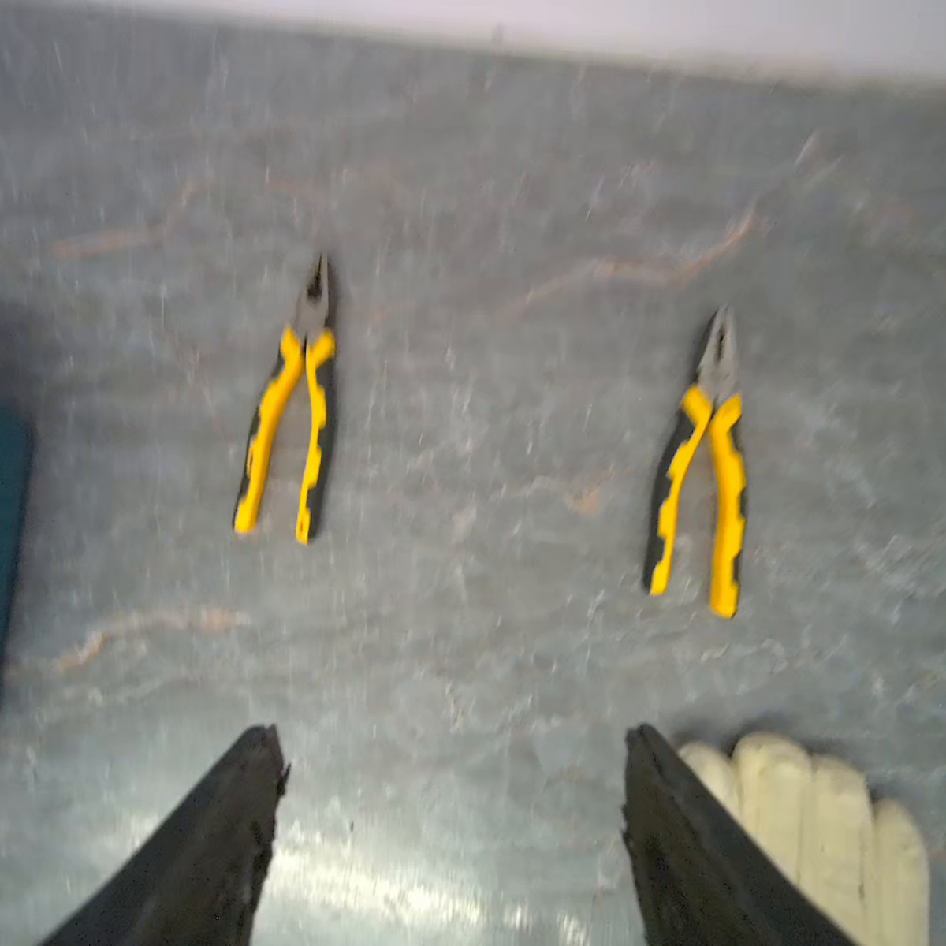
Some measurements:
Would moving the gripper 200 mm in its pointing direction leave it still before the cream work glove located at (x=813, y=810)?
no

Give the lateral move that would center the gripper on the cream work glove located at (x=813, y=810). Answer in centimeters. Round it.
right: 19

